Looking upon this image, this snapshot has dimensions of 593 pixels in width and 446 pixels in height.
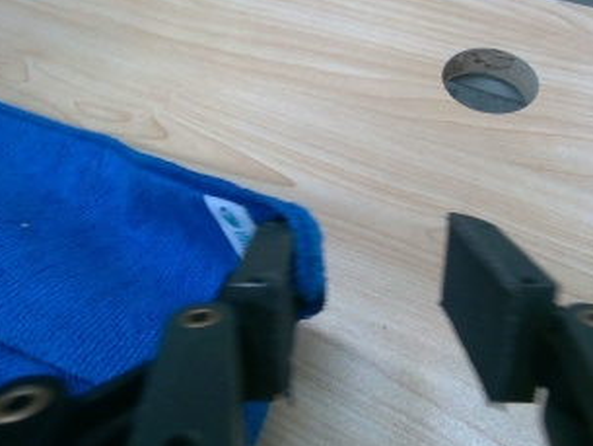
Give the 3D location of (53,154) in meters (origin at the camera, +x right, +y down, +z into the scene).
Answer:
(-0.115, -0.032, 0.211)

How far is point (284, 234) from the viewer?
9.3 cm

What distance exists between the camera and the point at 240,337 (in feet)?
0.244

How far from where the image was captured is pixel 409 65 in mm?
225

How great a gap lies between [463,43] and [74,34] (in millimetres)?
232

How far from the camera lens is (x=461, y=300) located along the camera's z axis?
85 millimetres

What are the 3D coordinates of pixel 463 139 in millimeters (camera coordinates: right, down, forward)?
(80, -40, 196)

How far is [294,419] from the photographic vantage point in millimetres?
145

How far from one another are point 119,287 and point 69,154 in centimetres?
8.0

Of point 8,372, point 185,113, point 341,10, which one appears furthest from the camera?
point 341,10

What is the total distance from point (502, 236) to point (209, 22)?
0.778ft

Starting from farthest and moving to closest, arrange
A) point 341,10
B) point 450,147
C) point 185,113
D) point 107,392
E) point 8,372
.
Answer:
point 341,10 > point 185,113 > point 450,147 > point 8,372 > point 107,392

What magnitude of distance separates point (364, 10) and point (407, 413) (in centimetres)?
22.4

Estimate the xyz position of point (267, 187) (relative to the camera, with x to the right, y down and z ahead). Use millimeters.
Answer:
(-13, -16, 194)

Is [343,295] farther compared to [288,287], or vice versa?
[343,295]

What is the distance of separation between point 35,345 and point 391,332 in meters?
0.121

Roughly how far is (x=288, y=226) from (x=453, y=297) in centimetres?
4.0

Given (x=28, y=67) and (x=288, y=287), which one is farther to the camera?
(x=28, y=67)

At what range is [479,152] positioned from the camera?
19.1 centimetres

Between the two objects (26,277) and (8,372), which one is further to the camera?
(26,277)

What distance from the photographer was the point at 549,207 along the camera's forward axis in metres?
0.172

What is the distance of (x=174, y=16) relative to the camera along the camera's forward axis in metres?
0.267

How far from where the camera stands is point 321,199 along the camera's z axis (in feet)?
0.616
